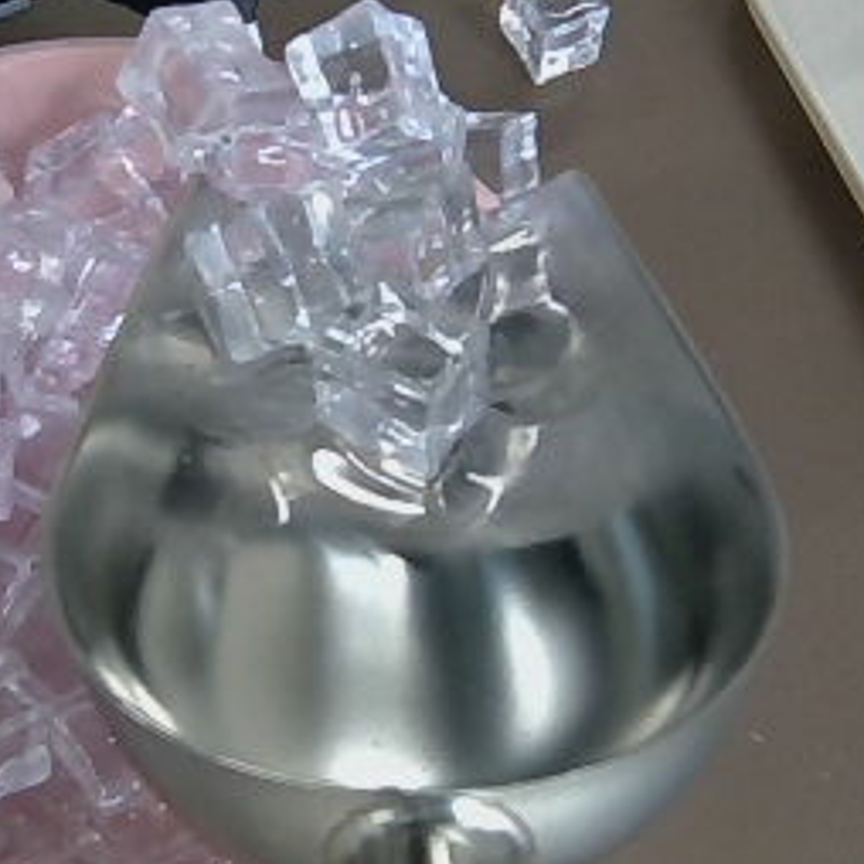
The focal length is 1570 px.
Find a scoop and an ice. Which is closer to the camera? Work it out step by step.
Scoop: pixel (416, 702), depth ≈ 14.8 cm
Ice: pixel (552, 15), depth ≈ 41.6 cm
Compare the depths: 14.8 < 41.6
Closer to the camera: scoop
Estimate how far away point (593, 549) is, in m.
0.16
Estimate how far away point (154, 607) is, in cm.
16.1
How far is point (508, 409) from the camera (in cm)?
17.0
